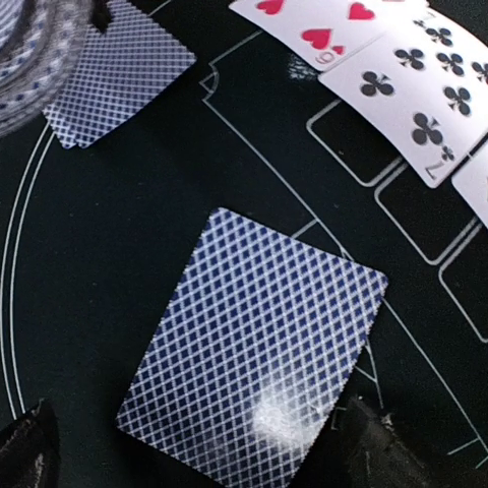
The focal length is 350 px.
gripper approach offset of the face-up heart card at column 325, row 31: 3.5 in.
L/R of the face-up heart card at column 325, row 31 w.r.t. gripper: Right.
